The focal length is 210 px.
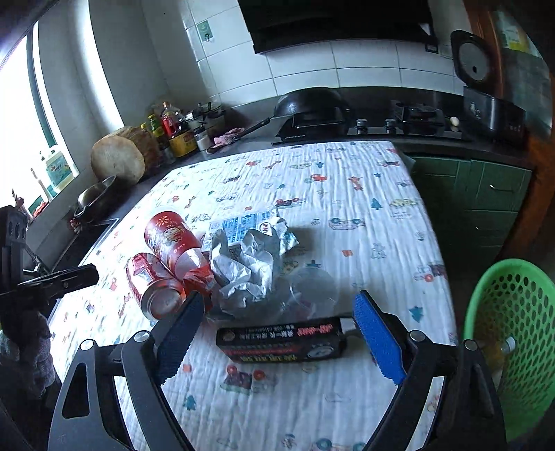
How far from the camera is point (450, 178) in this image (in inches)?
20.39

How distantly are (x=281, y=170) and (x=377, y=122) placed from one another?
20.06 inches

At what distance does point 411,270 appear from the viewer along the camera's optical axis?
217mm

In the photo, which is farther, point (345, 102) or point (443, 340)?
point (345, 102)

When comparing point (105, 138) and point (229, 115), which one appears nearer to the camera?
point (105, 138)

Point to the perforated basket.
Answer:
(513,333)

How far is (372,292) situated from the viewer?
0.214 m

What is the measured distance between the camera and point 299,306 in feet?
0.570

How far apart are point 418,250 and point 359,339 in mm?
140

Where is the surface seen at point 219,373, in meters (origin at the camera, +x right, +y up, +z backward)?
(-0.060, -0.144, -0.186)

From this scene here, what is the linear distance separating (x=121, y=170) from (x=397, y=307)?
112.4cm

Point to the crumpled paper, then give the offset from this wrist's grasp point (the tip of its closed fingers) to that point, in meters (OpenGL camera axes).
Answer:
(243, 271), offset (-0.031, 0.006, -0.058)

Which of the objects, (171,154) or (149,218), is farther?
(171,154)

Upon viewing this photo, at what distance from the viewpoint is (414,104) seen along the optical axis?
64.3 cm

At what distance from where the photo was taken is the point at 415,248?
0.236m

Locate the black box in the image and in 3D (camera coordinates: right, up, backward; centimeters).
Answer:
[281, 342], at (0.4, -8.6, -16.0)

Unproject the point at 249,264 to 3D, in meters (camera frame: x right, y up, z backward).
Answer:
(-0.025, -0.025, -0.194)

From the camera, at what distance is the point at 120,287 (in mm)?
324

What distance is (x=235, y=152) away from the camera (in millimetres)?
718

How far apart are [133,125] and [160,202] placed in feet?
2.148
